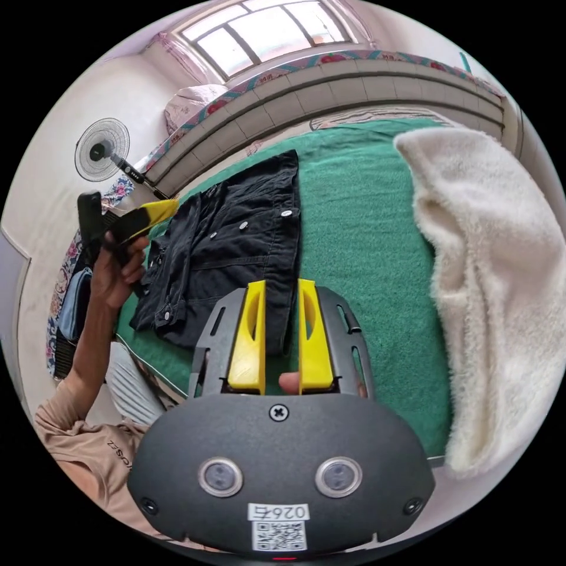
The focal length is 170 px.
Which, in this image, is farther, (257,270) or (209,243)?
(209,243)

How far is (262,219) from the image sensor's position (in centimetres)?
33.8

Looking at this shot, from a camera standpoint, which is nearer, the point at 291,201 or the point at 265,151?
the point at 291,201

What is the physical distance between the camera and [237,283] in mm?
311

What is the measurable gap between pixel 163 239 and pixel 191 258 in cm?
35.2

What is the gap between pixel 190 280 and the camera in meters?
0.40

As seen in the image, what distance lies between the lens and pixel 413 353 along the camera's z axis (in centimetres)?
15.5

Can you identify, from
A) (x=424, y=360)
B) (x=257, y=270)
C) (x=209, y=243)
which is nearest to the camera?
(x=424, y=360)

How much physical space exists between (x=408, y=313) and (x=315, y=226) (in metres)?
0.21

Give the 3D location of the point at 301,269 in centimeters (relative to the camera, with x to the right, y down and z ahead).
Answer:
(2.8, -2.8, 26.8)

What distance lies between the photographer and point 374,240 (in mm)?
233

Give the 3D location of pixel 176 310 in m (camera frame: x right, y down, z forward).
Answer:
(-0.270, 0.059, 0.361)

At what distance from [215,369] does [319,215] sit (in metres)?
0.30

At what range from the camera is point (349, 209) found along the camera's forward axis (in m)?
0.27

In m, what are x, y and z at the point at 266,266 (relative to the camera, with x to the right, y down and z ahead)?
(-0.031, -0.035, 0.284)

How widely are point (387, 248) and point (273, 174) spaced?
14.91 inches

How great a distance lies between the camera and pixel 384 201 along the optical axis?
24.6 cm

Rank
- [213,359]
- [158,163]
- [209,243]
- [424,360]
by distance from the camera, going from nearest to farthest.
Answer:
[213,359]
[424,360]
[209,243]
[158,163]

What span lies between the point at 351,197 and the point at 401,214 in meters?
0.10

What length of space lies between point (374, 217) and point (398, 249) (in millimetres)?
73

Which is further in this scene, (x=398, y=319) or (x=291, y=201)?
(x=291, y=201)

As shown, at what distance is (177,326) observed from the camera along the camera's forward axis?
359 mm

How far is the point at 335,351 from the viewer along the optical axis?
0.231 feet
